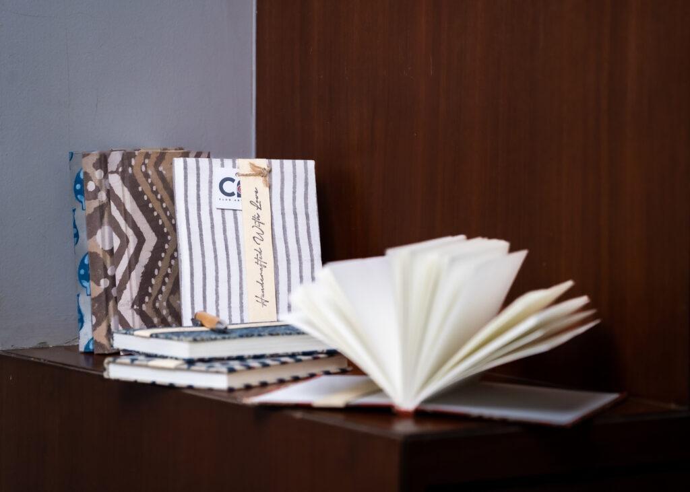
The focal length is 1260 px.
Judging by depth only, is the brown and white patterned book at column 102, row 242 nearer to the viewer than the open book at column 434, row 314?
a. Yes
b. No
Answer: b
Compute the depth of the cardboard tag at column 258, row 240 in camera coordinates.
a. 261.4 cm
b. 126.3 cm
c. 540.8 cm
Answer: b
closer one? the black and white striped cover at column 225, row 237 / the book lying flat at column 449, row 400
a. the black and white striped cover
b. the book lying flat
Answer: b
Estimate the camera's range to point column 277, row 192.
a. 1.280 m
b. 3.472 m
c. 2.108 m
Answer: a
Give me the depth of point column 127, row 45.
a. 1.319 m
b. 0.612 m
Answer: a
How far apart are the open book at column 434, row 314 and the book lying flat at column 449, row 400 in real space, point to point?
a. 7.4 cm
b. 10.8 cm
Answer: a
